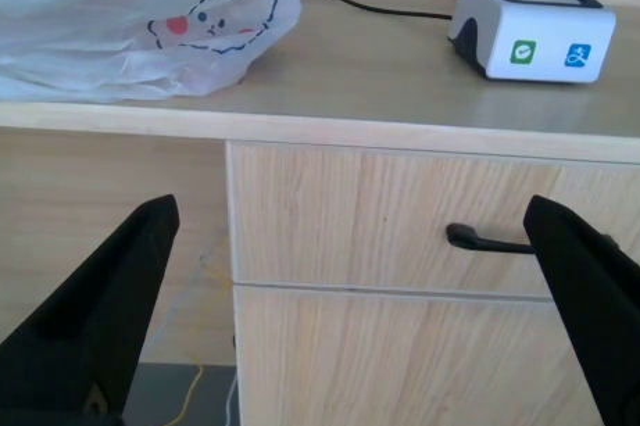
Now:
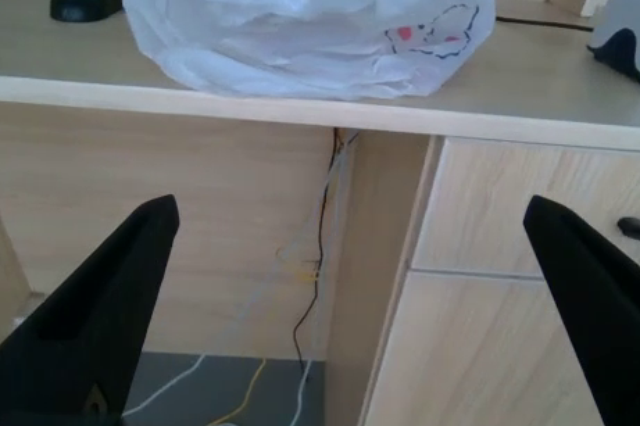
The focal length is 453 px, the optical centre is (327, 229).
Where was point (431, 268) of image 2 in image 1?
[254, 282]
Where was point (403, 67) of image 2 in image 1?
[162, 64]
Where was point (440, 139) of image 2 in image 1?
[224, 142]
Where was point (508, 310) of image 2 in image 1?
[357, 322]
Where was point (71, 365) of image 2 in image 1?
on the gripper
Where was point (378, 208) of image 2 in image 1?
hidden
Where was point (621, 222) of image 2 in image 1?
[448, 229]
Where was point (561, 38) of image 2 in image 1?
[433, 30]
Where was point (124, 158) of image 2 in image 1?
[33, 164]
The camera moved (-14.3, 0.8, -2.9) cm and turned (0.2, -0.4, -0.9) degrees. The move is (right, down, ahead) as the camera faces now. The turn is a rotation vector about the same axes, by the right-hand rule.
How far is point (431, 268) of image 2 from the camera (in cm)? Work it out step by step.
In image 1: (254, 282)
Lens distortion: small
With the camera's turn undone = (254, 282) rotated by (-0.2, 0.4, 0.9) degrees = (256, 282)
Disparity in x = 256 - 431 = -175 px
Pixels from centre = 256 - 327 = -71 px
Depth = (focal length * move right - pixels from centre * move ahead) / disparity = (453 * (-14.3) - (-71) * (-2.9)) / (-175) = (-6477.9 - 205.9) / (-175) = -6683.8 / (-175) = 38.2 cm
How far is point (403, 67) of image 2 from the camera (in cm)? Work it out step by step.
In image 1: (162, 64)
Lens distortion: small
With the camera's turn undone = (162, 64) rotated by (-0.2, 0.4, 0.9) degrees = (168, 64)
Disparity in x = 168 - 403 = -235 px
Pixels from centre = 168 - 327 = -159 px
Depth = (focal length * move right - pixels from centre * move ahead) / disparity = (453 * (-14.3) - (-159) * (-2.9)) / (-235) = (-6477.9 - 461.1) / (-235) = -6939 / (-235) = 29.5 cm
